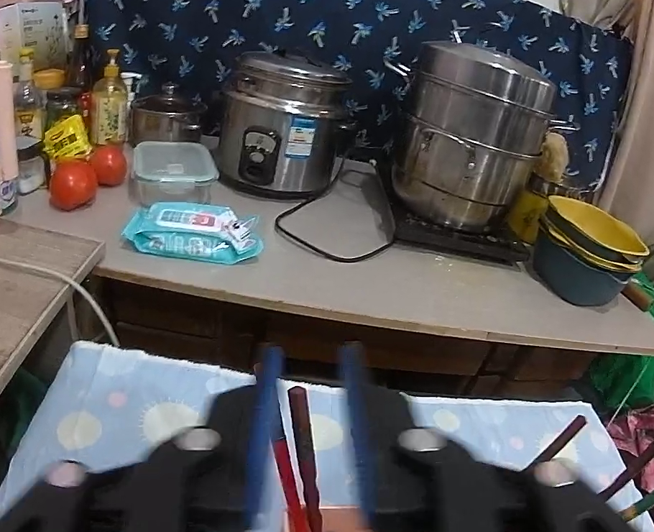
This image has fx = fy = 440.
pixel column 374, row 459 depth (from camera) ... 0.079 metres
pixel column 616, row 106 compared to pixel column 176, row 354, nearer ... Pixel column 176, row 354
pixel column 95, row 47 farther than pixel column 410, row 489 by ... 0.853 metres
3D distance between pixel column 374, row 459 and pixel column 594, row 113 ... 1.169 metres
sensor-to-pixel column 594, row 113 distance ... 0.933 metres
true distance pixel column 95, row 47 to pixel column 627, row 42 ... 1.422 metres
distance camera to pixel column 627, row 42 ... 0.881 metres
